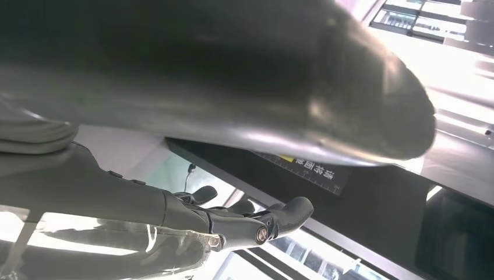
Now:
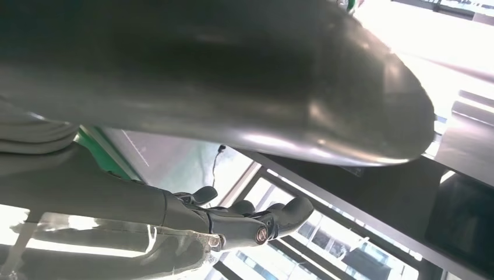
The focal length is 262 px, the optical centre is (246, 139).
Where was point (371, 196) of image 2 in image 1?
[352, 216]
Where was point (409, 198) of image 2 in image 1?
[394, 217]
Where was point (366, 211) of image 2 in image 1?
[348, 234]
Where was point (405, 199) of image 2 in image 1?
[389, 219]
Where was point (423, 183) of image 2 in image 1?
[407, 200]
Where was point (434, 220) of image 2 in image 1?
[423, 241]
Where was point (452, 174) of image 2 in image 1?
[439, 190]
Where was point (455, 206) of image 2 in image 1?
[444, 224]
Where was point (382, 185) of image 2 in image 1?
[364, 204]
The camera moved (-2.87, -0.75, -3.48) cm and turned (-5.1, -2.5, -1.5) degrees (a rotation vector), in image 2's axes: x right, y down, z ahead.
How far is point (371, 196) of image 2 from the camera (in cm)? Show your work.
Match in image 1: (352, 216)
Lens distortion: small
Without the rotation = (352, 216) rotated by (5.1, 2.5, 1.5) degrees = (361, 195)
Disparity in x = 361 - 371 = -10 px
Pixels from centre = 361 - 246 = 115 px
Depth = (focal length * move right - pixels from centre * move ahead) / disparity = (262 * (-2.87) - 115 * (-3.48)) / (-10) = (-751.94 - (-400.2)) / (-10) = -351.74 / (-10) = 35.2 cm
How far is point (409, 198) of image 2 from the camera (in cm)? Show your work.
Match in image 1: (394, 217)
Lens distortion: small
Without the rotation = (394, 217) rotated by (5.1, 2.5, 1.5) degrees = (404, 198)
Disparity in x = 404 - 409 = -5 px, too small to triangulate
Depth by eye ~ 34.9 cm
